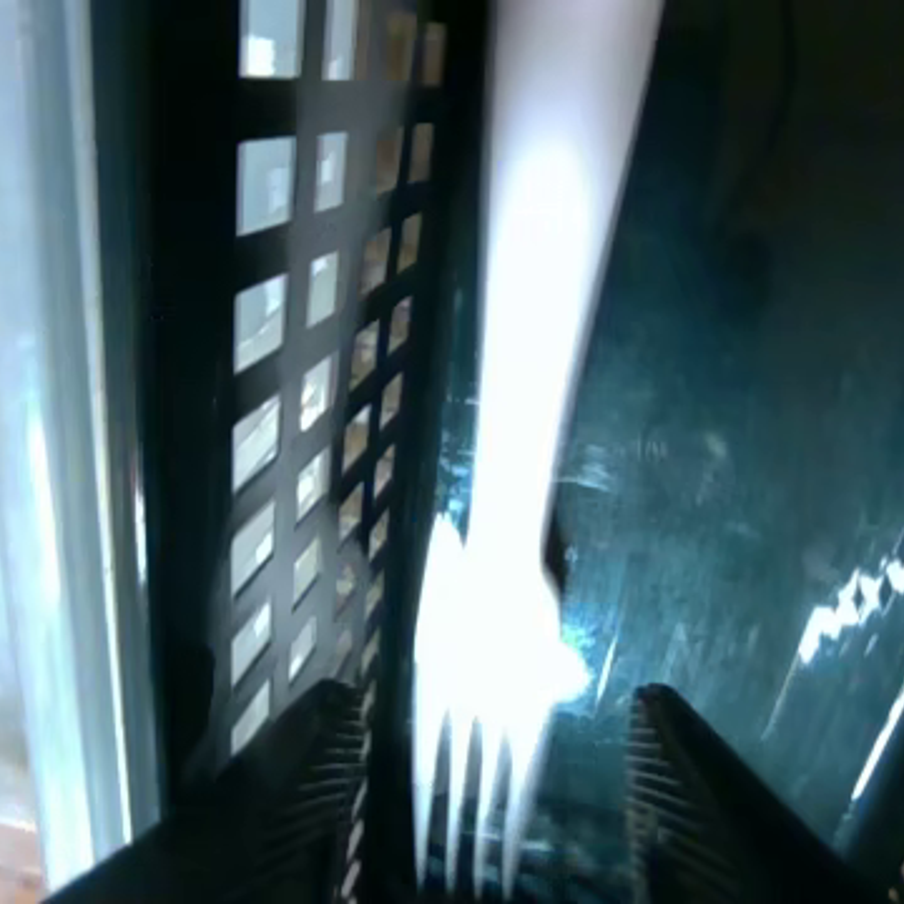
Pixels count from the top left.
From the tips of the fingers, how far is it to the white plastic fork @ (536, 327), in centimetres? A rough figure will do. About 7 centimetres.
